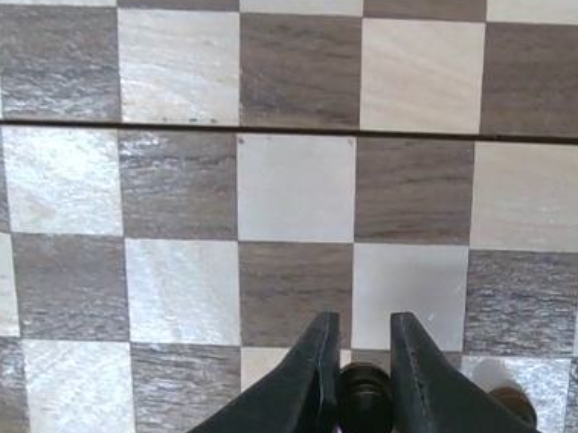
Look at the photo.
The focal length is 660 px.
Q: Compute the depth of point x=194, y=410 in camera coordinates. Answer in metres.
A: That's 0.189 m.
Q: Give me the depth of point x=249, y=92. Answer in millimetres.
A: Roughly 173 mm from the viewpoint.
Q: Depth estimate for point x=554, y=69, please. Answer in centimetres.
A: I'd say 16.2 cm.
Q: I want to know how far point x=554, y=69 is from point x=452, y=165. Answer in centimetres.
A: Just about 3.5 cm.
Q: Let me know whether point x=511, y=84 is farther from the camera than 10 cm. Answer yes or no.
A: yes
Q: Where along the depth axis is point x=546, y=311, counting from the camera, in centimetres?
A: Depth: 17.2 cm.
